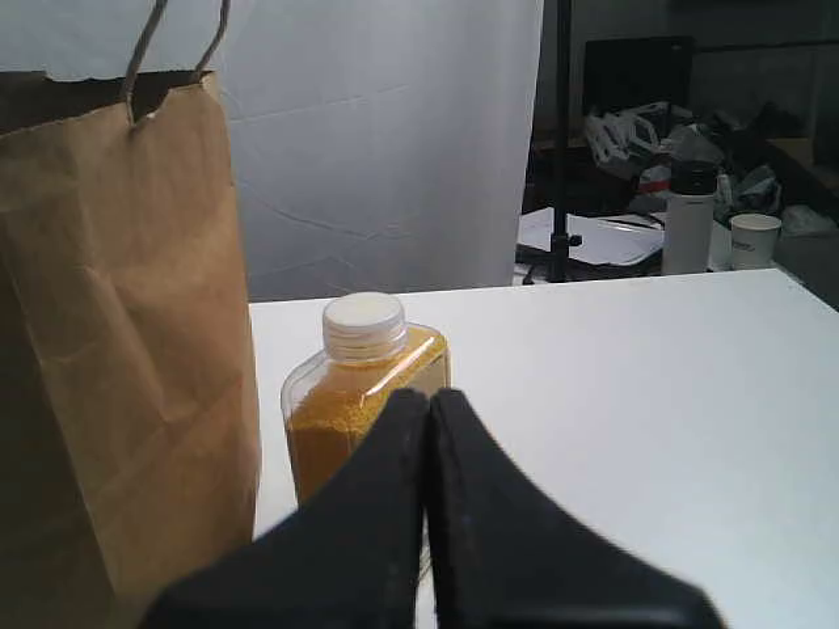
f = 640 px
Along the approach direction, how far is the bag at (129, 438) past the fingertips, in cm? 11.2 centimeters in the pointing direction.
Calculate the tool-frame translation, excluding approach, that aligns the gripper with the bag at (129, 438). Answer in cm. It's 11.0 centimeters to the left and 6.6 centimeters down.
